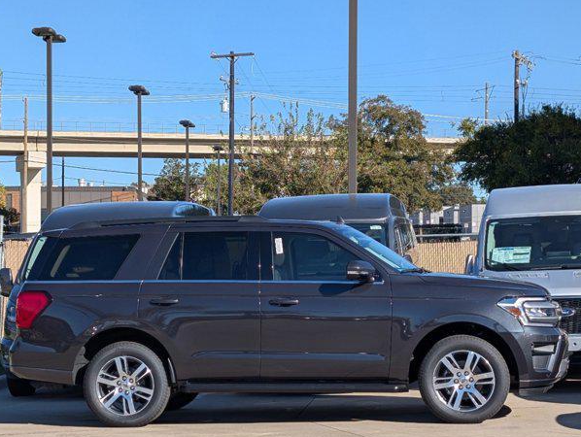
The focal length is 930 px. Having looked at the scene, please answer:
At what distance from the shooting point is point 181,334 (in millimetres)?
8605

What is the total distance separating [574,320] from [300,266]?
3.55 meters

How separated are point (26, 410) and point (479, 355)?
5057mm

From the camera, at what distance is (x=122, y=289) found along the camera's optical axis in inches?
346

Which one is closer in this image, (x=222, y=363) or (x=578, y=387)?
(x=222, y=363)

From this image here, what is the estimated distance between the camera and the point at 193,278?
8807mm

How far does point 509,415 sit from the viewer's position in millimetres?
9140

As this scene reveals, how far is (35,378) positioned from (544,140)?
98.2 feet

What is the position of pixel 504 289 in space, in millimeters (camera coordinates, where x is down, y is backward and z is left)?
(650, -8525, -1950)

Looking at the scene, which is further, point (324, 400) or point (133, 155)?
point (133, 155)

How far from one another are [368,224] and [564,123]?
75.5 feet

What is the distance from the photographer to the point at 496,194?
40.8 feet

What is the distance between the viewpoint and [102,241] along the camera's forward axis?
9.10 m

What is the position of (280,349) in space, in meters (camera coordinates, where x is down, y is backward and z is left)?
(1.19, -8.50, 0.09)

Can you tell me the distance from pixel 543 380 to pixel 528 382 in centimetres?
16

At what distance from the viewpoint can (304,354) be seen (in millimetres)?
8466

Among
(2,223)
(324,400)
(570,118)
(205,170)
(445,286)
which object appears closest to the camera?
(445,286)

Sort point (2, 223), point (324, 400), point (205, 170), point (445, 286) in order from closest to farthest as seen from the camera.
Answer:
point (445, 286), point (324, 400), point (2, 223), point (205, 170)

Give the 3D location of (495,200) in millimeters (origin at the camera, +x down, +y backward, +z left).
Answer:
(-236, -12294, -2685)

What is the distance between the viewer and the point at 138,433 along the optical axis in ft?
27.6

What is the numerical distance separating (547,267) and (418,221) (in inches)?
1851

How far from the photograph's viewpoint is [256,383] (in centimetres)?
854

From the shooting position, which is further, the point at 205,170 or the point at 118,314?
the point at 205,170
